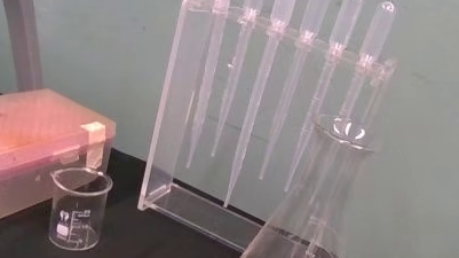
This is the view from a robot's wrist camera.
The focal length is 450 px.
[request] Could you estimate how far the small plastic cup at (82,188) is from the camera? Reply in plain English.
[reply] The camera is 13 in from the small plastic cup at (82,188).
